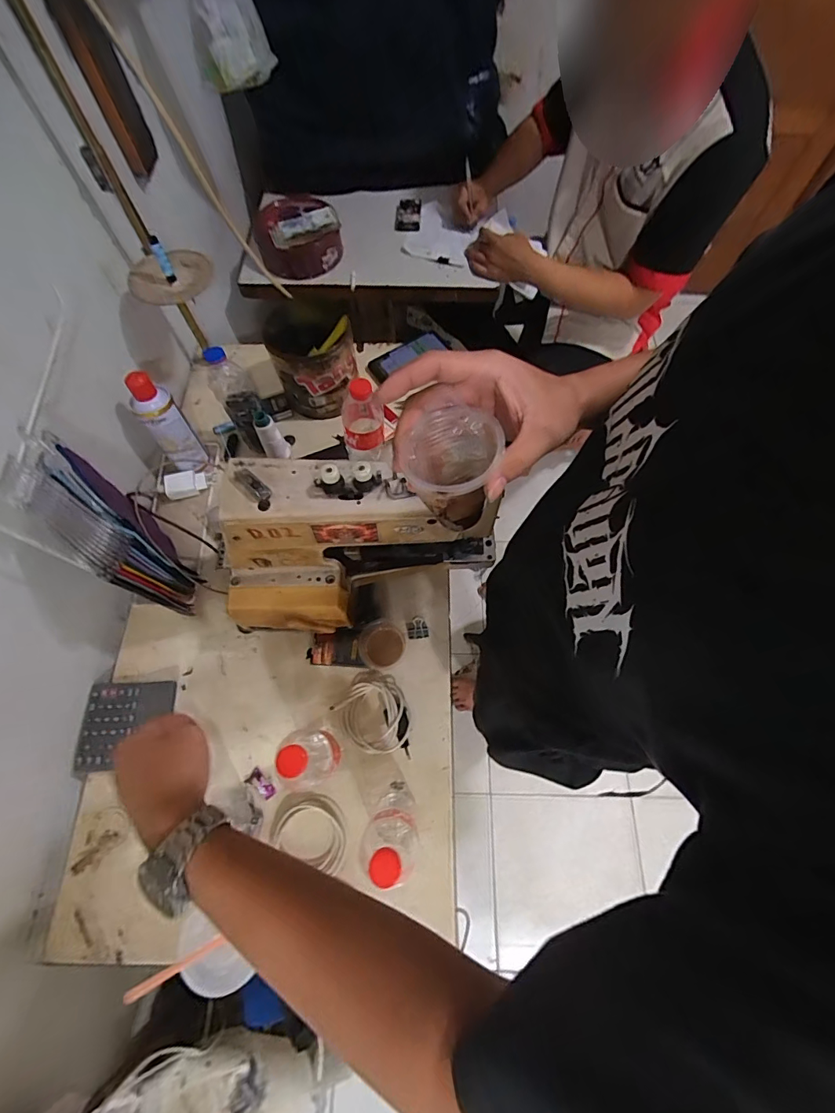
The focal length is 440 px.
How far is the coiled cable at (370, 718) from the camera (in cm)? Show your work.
Opposite edges: (370, 672), (370, 754)
Physical span ~ 12.3 cm
Span in the image = 754 - 672 = 82 px
Depth = focal length * physical span / span in the image = 440 * 12.3 / 82 = 66.0 cm
